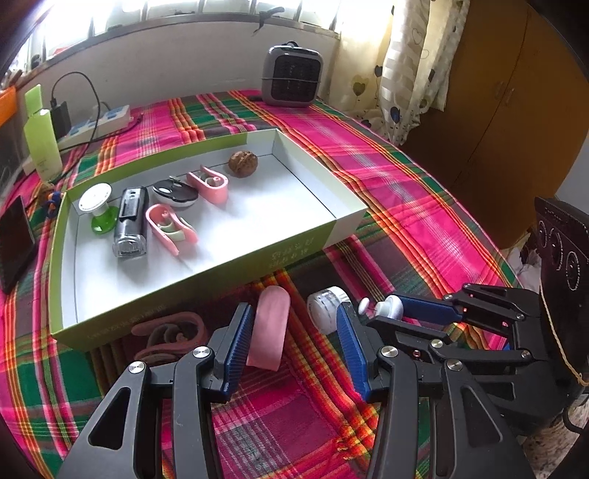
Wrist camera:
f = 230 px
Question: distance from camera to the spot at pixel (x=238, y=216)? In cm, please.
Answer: The spot at pixel (x=238, y=216) sits about 19 centimeters away.

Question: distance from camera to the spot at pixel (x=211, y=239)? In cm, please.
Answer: The spot at pixel (x=211, y=239) sits about 17 centimeters away.

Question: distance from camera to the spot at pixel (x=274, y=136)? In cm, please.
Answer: The spot at pixel (x=274, y=136) sits about 24 centimeters away.

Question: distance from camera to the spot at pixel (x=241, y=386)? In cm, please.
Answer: The spot at pixel (x=241, y=386) sits about 11 centimeters away.

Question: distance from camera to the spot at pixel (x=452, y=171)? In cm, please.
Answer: The spot at pixel (x=452, y=171) sits about 78 centimeters away.

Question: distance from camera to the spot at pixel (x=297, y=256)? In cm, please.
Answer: The spot at pixel (x=297, y=256) sits about 16 centimeters away.

